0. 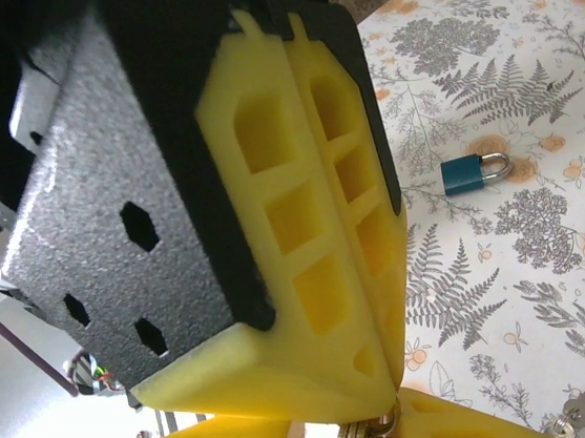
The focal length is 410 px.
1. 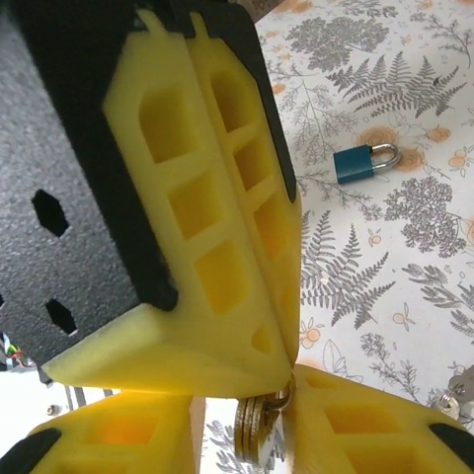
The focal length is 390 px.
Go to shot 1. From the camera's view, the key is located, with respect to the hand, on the right.
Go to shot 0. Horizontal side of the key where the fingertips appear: left
